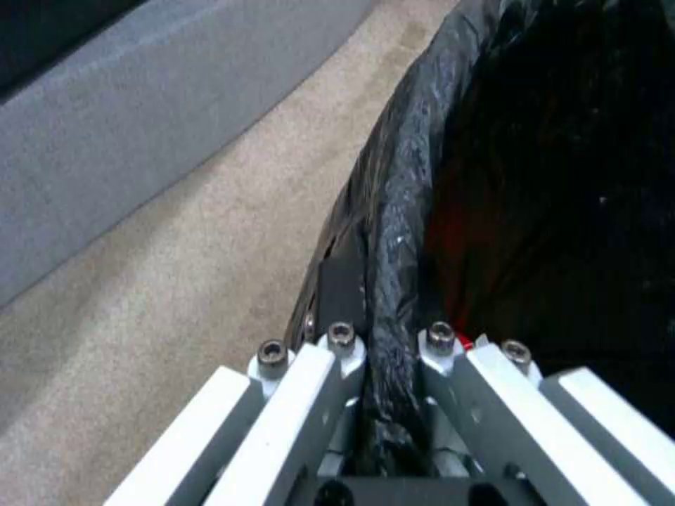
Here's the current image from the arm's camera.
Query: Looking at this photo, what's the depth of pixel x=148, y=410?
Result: 36.5 cm
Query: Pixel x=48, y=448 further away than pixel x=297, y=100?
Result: no
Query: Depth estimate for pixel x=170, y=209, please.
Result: 47.3 cm
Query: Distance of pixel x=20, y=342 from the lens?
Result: 37.9 cm
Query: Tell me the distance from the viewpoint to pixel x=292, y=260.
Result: 46.3 cm
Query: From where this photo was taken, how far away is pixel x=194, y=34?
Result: 40.3 cm
